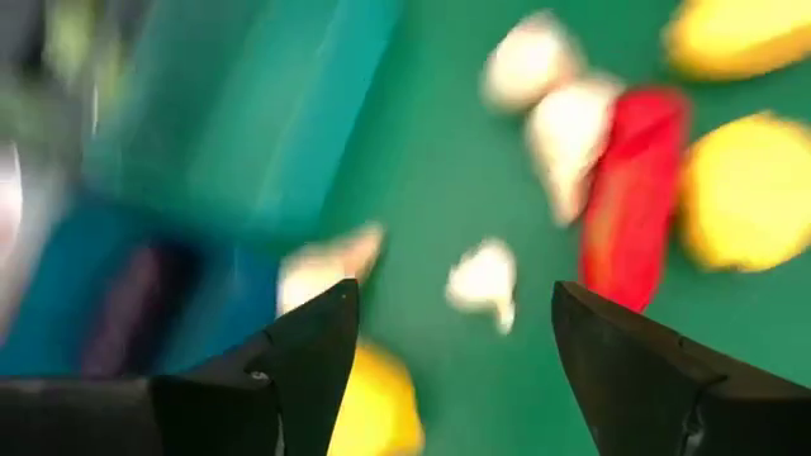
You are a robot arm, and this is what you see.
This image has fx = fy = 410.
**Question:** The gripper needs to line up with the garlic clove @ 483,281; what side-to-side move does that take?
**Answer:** 1.0 inches to the right

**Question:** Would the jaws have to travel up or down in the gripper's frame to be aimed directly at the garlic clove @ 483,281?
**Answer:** down

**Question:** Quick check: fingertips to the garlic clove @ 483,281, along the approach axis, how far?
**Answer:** approx. 3.2 inches

